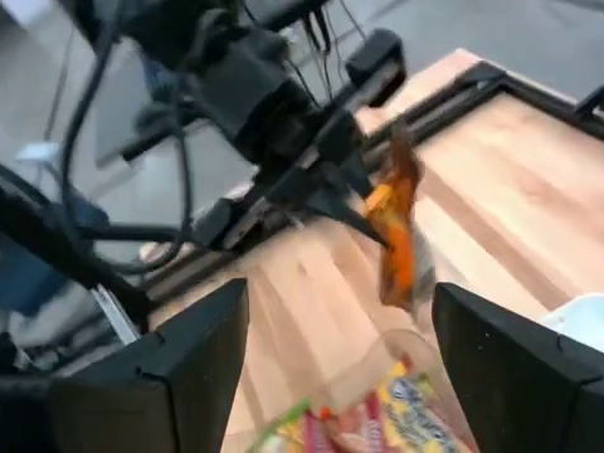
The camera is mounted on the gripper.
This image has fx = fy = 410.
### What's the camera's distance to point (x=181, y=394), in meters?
0.063 m

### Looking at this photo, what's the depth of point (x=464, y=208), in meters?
0.585 m

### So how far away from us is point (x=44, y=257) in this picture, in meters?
0.568 m

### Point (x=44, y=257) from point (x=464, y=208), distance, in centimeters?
59.6 cm

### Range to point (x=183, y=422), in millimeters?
63 mm

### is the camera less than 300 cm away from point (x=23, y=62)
no

